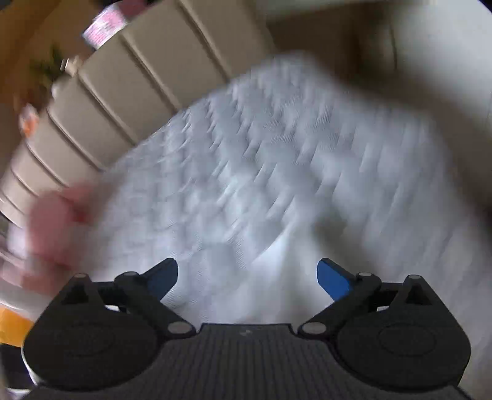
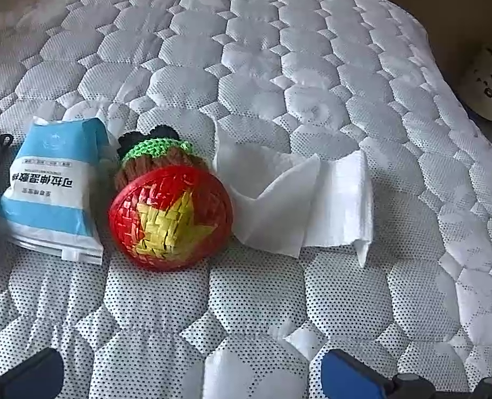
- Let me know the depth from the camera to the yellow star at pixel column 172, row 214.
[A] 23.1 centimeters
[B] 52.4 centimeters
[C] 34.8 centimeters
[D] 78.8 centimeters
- [A]
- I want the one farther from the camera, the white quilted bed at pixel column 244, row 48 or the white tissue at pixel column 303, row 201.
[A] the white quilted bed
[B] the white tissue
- [A]
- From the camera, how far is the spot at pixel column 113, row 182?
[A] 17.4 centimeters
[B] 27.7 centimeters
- [B]
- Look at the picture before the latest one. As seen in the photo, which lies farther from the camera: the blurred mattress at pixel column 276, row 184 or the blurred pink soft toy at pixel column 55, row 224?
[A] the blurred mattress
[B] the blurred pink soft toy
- [B]
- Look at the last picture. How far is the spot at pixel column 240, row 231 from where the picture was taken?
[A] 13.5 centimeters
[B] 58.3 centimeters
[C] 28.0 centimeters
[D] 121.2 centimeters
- [C]
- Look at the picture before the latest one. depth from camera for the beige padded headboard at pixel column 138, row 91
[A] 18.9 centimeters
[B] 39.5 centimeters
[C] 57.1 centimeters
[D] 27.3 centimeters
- [C]
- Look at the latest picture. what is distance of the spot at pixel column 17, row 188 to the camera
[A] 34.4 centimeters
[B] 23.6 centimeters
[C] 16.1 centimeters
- [B]
